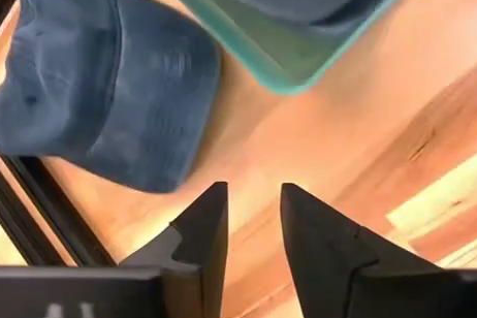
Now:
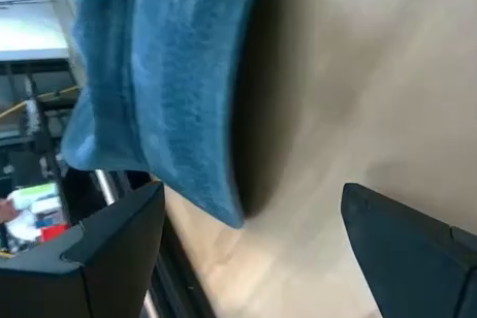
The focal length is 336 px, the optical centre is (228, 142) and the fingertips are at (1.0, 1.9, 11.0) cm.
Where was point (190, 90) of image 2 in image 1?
[178, 114]
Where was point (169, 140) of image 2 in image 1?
[142, 138]
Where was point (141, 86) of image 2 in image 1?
[123, 103]
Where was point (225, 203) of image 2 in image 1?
[179, 177]
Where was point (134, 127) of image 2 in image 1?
[100, 126]
